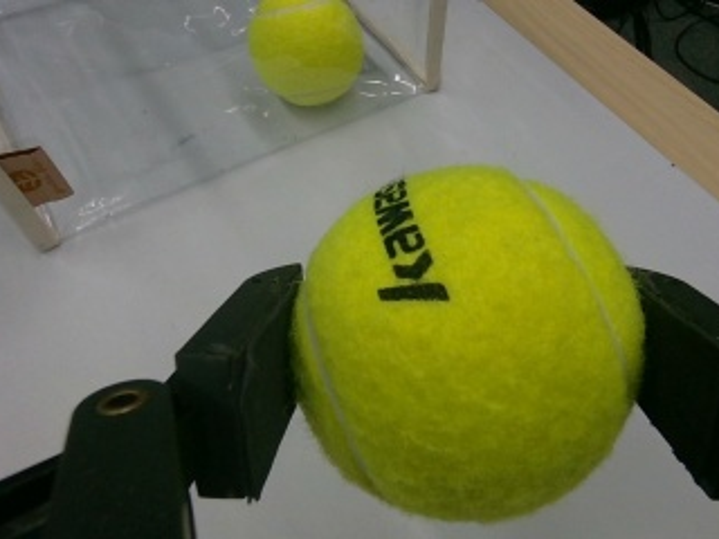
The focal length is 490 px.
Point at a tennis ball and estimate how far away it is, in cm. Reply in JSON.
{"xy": [468, 331], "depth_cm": 6.9}
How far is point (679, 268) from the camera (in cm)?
27.1
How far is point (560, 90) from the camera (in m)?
0.337
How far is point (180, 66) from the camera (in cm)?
32.2
